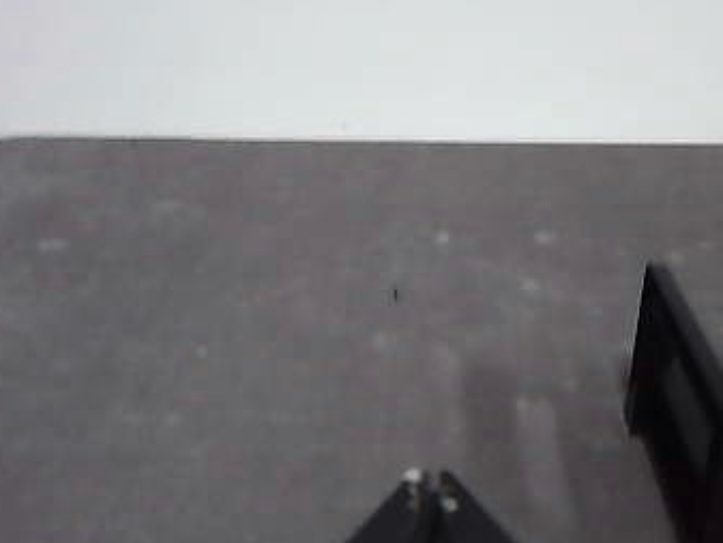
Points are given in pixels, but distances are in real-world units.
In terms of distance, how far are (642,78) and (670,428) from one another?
1.559ft

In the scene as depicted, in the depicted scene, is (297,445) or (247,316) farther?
(247,316)

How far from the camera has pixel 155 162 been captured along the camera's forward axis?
743 mm

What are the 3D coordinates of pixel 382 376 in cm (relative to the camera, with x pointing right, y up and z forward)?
(1.0, -5.0, 46.2)

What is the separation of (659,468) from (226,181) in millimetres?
410

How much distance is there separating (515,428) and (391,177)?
326 mm

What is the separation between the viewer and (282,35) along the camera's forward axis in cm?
77.3

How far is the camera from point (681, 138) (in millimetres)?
799

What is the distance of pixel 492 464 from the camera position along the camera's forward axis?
399 millimetres

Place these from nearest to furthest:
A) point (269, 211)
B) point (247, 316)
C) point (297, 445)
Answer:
point (297, 445) → point (247, 316) → point (269, 211)

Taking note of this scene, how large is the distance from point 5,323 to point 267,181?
0.240m

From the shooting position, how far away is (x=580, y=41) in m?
0.769

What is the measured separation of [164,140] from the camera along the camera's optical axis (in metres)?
0.794

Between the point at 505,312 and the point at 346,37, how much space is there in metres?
0.335

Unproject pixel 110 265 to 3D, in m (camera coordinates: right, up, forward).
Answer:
(-0.144, 0.003, 0.576)

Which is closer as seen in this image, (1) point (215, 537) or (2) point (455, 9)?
(1) point (215, 537)

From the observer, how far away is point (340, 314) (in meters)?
0.519

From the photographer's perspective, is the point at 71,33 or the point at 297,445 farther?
the point at 71,33

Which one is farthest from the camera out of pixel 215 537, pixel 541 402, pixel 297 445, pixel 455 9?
pixel 455 9

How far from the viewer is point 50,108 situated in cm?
80.0

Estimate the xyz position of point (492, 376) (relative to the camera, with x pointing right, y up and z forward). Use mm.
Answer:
(63, -50, 462)

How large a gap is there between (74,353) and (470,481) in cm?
21.1

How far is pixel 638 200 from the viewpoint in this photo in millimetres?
673
